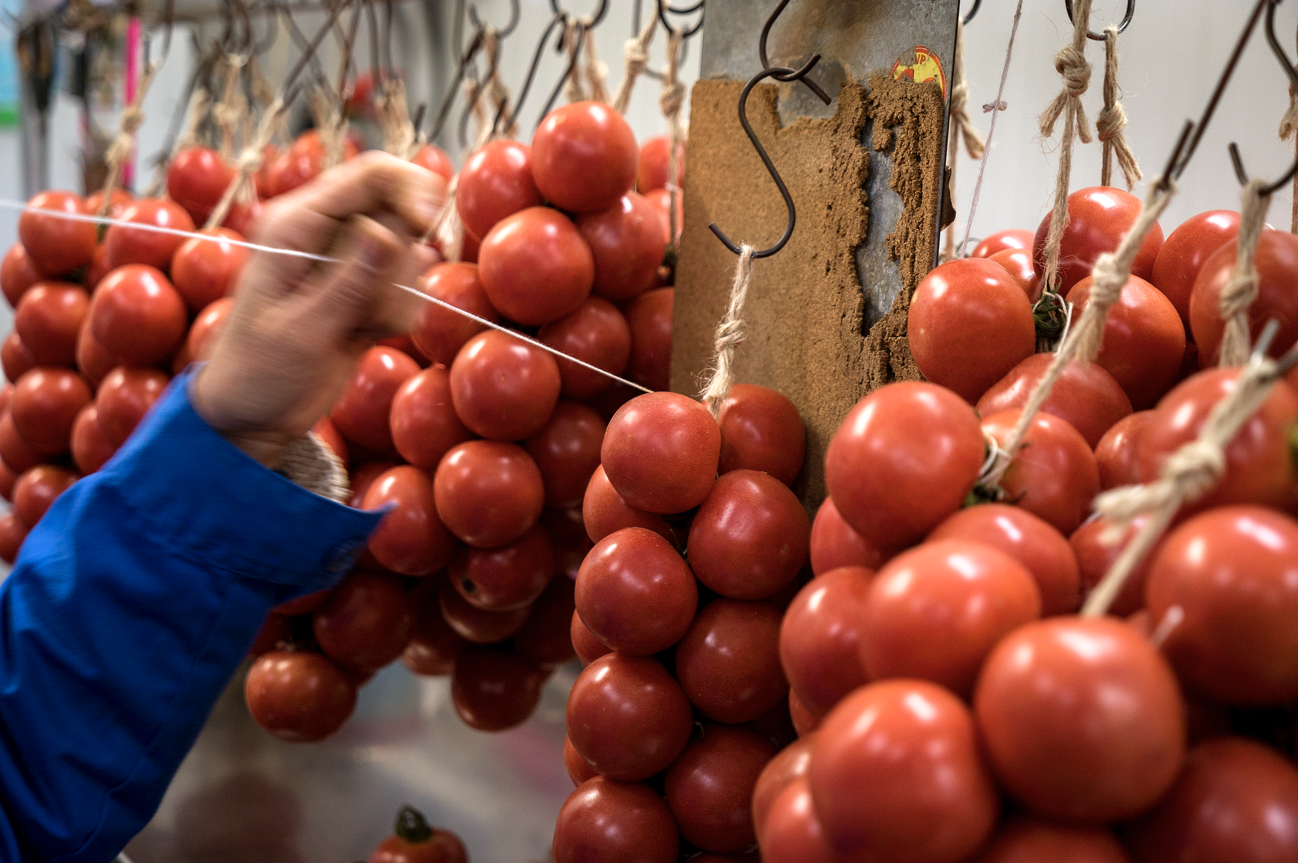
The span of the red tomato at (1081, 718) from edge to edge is 2 inches.
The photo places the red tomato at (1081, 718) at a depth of 14 inches.
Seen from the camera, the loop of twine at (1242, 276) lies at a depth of 17 inches.
